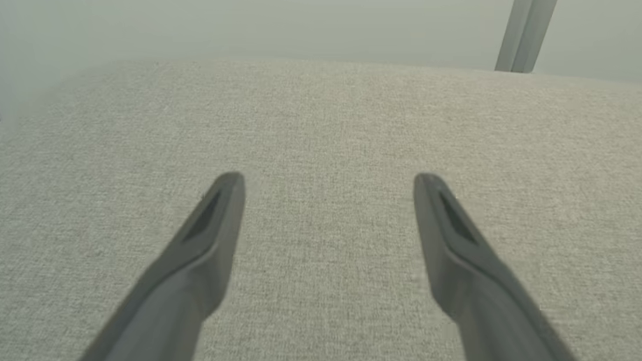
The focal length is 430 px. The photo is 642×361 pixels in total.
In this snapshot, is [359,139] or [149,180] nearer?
[149,180]

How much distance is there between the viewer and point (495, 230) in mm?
245

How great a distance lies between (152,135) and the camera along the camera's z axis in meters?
0.318

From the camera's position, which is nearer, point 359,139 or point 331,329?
point 331,329

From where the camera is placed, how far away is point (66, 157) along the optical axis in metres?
0.298

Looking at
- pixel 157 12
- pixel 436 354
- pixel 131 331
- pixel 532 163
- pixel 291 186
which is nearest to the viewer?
pixel 131 331

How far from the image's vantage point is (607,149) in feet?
1.029

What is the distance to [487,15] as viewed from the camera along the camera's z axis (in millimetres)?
703

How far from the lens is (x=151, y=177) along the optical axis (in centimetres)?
27.8

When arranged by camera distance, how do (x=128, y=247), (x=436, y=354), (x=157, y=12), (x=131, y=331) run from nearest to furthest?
(x=131, y=331) < (x=436, y=354) < (x=128, y=247) < (x=157, y=12)

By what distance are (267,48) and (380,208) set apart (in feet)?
1.853

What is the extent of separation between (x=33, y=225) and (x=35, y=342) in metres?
0.082

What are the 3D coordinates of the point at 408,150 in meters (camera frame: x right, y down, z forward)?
(0.063, -0.022, 0.304)

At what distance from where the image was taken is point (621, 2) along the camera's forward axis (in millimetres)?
686

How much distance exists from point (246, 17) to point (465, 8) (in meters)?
0.367

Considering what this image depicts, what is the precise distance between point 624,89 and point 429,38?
36.2cm

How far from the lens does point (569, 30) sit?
0.720m

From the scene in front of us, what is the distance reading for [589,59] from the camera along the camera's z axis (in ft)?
2.458

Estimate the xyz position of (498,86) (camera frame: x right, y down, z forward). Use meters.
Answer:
(0.171, -0.090, 0.406)

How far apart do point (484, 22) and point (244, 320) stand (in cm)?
68.5

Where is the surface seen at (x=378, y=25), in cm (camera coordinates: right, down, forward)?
(9.9, -26.5, 71.7)

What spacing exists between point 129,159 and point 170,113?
6.7 cm
